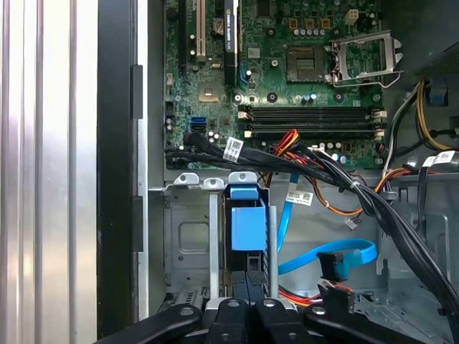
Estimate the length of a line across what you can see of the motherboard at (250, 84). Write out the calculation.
Physical span ~ 24.1 cm
Opposite edges: (165, 84), (380, 84)
Span in the image = 380 - 165 = 215 px
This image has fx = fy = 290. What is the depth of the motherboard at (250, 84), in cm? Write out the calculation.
Depth = focal length * physical span / span in the image = 290 * 24.1 / 215 = 32.5 cm
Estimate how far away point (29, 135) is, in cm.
33.3
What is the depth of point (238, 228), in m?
0.174
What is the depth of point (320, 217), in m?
0.331
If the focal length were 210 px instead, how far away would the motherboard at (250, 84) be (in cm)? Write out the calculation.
Depth = focal length * physical span / span in the image = 210 * 24.1 / 215 = 23.5 cm
